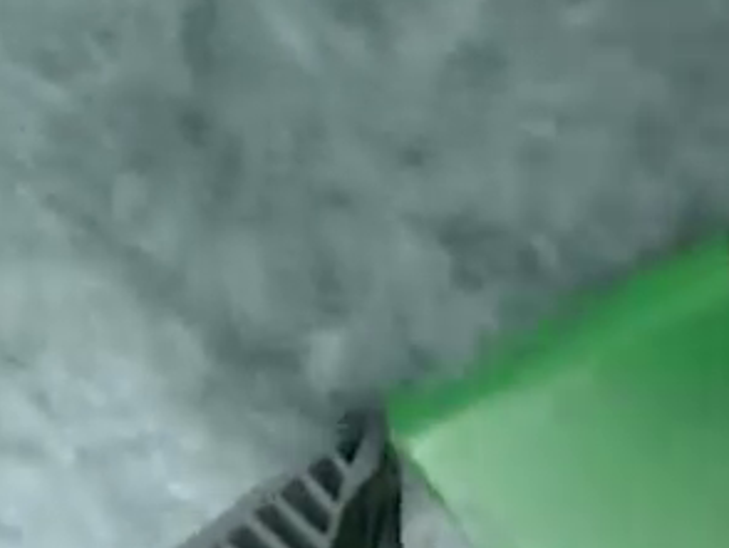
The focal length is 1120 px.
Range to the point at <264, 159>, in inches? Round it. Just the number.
4
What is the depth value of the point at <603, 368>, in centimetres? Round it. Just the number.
10
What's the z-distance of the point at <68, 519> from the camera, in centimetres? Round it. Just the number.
12
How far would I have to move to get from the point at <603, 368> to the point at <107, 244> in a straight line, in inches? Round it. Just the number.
2
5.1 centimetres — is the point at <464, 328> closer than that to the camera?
no
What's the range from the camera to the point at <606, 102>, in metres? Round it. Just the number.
0.10
